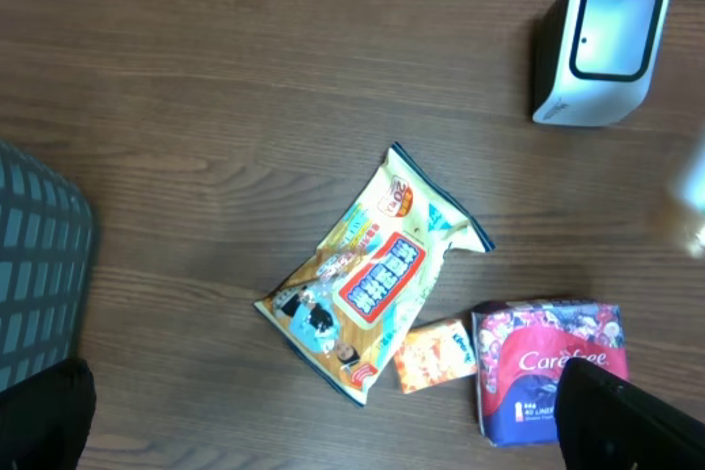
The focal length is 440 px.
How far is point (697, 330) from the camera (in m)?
0.449
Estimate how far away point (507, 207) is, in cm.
45.8
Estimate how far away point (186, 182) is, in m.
0.455
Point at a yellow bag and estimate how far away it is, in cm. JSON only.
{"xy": [344, 307], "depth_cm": 40.9}
